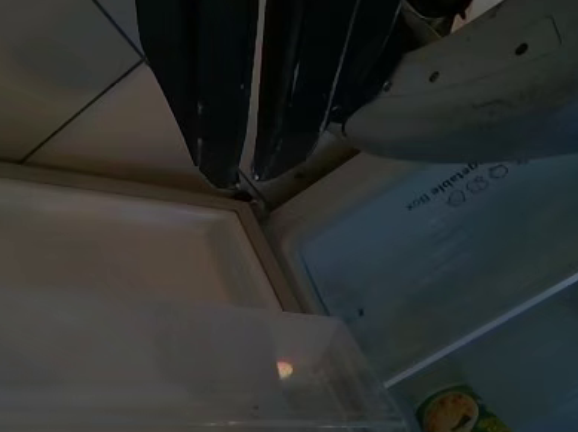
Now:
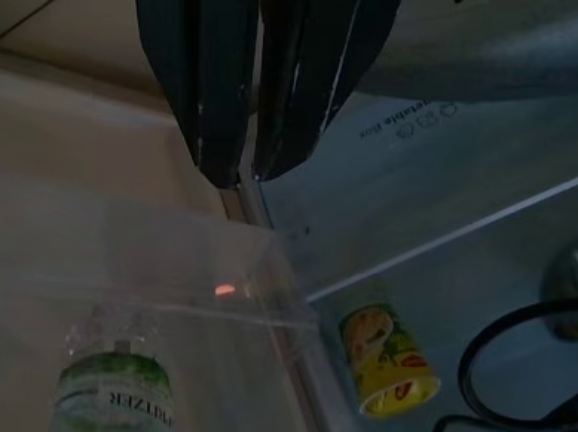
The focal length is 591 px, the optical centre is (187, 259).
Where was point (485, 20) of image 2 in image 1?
[555, 69]
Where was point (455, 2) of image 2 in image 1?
[516, 54]
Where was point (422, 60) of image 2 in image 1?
[487, 120]
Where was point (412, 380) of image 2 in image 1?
out of view
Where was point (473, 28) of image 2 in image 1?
[543, 80]
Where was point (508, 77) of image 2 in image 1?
out of view
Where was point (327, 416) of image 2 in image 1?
out of view
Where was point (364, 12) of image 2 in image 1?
on the gripper
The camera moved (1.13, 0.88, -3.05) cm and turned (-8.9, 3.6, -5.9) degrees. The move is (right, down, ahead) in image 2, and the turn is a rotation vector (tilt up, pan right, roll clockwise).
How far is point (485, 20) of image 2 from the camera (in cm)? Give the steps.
Same point in image 1: (555, 69)
Lens distortion: too large to triangulate
Depth by eye ≈ 27.7 cm
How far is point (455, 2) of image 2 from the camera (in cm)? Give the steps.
Same point in image 1: (516, 54)
Lens distortion: small
With the camera's turn undone = (516, 54) rotated by (8.9, -3.6, 5.9) degrees = (512, -11)
Shift in x = 512 - 455 = 57 px
Pixels from centre = 512 - 187 = 325 px
Depth = (focal length · move right - pixels from centre · move ahead) / shift = (591 · 1.13 - 325 · (-3.05)) / 57 = (667.83 - (-991.25)) / 57 = 1659.08 / 57 = 29.1 cm
